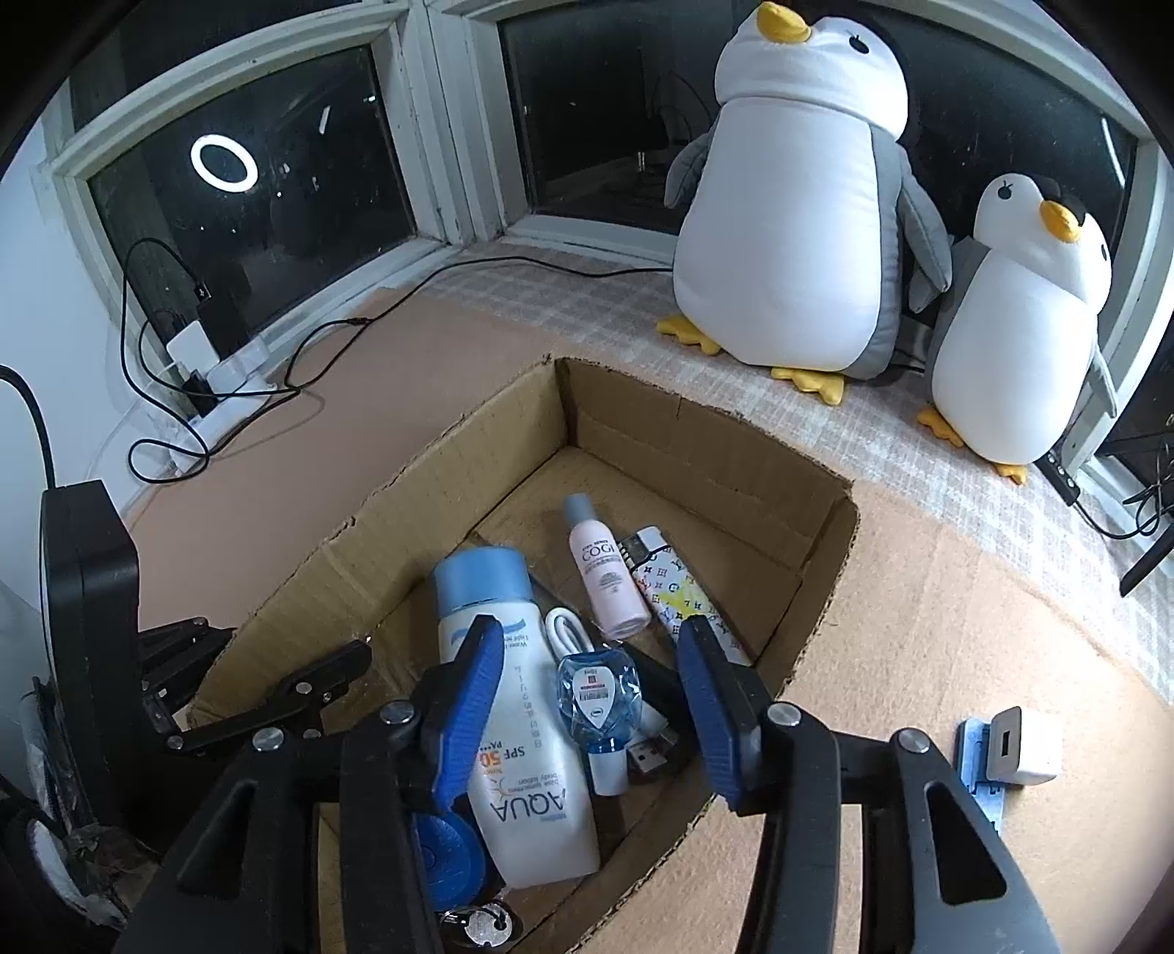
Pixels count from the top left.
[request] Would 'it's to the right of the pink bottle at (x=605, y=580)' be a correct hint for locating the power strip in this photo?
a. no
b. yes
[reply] a
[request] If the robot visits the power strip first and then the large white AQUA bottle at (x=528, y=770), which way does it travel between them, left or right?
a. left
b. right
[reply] b
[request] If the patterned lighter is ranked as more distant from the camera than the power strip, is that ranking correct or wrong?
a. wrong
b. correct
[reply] a
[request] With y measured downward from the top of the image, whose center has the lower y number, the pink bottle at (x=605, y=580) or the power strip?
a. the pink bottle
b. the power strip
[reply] b
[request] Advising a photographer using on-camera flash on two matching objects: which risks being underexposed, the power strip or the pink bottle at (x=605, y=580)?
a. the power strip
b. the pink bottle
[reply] a
